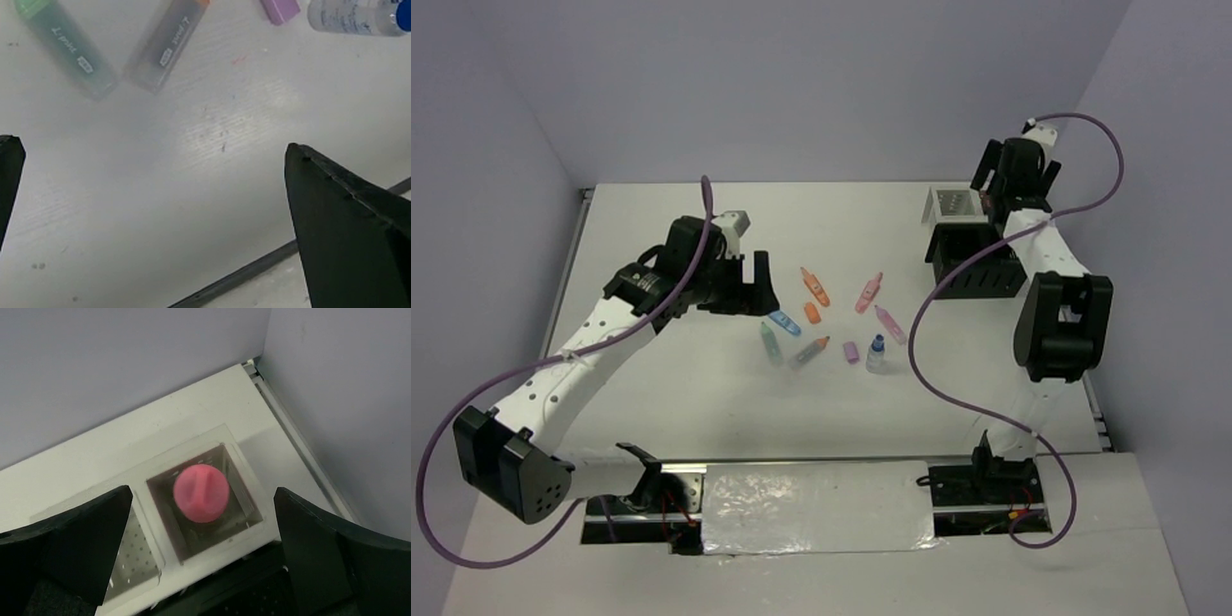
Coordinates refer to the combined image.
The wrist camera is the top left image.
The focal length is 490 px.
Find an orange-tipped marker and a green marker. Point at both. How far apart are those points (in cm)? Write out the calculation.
Orange-tipped marker: at (171, 28), depth ≈ 34.7 cm
Green marker: at (61, 36), depth ≈ 31.9 cm
Difference across the image ≈ 7.3 cm
Depth difference = 34.7 - 31.9 = 2.8 cm
Distance = √(difference across the image² + depth difference²) = √(7.3² + 2.8²) = 7.8 cm
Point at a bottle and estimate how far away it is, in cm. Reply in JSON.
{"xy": [387, 13], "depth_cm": 31.9}
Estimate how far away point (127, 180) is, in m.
0.365
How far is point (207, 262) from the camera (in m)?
0.403
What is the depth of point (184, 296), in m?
0.400
